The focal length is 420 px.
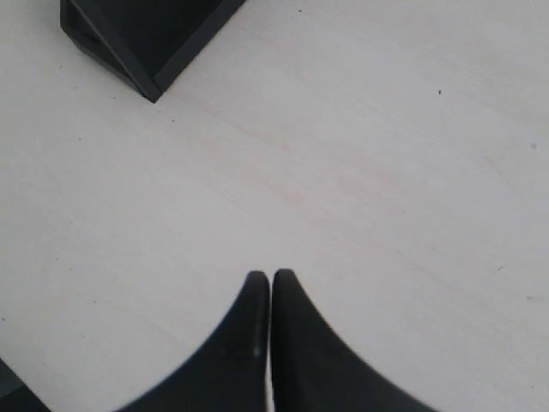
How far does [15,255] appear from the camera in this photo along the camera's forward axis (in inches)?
13.38

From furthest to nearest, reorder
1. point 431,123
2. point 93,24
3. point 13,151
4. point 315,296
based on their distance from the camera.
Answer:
point 13,151 > point 431,123 > point 315,296 > point 93,24

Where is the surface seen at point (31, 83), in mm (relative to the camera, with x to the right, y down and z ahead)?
(-221, -96, 390)

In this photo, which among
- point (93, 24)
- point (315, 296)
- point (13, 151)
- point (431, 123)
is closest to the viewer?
point (93, 24)

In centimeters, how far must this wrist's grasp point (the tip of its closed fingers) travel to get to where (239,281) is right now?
19.6

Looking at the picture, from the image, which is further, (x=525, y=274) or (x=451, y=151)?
(x=451, y=151)

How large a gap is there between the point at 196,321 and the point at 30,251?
0.148m

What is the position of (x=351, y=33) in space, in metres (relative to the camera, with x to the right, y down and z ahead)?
(0.067, -0.134, 0.368)

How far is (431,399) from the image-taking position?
273 mm

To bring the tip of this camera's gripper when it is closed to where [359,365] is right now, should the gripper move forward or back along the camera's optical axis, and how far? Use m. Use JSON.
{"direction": "back", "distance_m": 0.047}

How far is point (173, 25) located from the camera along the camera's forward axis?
346mm

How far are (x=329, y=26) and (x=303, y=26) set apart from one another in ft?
0.077

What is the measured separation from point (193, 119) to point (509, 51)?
26.3 cm

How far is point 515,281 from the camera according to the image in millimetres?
288

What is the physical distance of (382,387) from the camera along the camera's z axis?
0.214 feet

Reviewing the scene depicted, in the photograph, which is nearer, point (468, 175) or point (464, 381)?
point (464, 381)

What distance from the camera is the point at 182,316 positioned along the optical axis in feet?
1.011

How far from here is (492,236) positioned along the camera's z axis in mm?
299

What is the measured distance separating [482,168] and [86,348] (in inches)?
12.57

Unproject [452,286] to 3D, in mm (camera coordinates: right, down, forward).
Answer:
(123, 67, 293)

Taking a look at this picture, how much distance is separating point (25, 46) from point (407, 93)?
1.159 ft

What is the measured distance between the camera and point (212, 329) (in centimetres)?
30.4

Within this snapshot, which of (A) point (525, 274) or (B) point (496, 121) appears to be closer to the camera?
(A) point (525, 274)

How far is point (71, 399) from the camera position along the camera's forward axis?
0.303 meters

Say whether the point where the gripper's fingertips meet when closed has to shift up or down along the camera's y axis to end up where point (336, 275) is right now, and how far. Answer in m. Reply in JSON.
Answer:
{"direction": "down", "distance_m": 0.030}

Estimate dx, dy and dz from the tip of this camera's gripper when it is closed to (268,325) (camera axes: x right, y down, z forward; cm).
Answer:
(0.0, -0.3, -2.9)

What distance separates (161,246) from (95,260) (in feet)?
0.174
